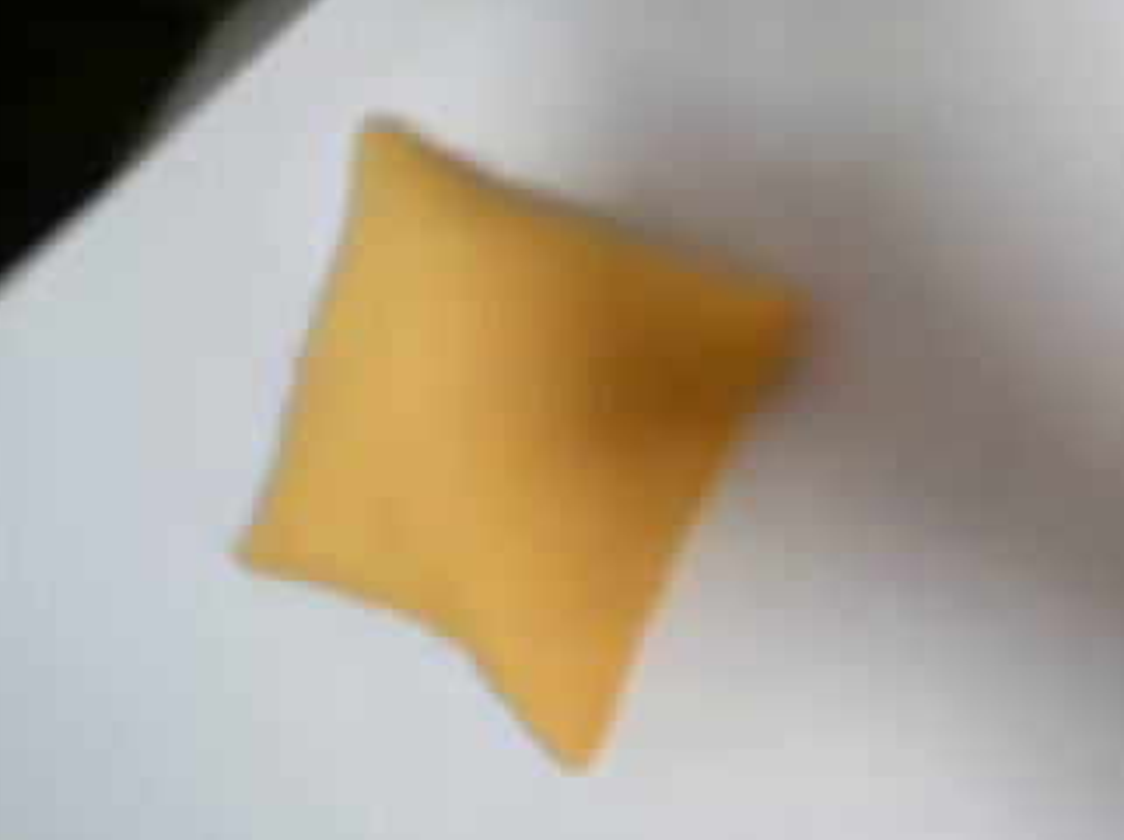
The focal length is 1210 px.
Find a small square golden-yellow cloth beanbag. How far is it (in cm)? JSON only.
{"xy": [526, 386], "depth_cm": 20.2}
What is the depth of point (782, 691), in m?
0.204
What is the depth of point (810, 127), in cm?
19.2
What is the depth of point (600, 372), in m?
0.199
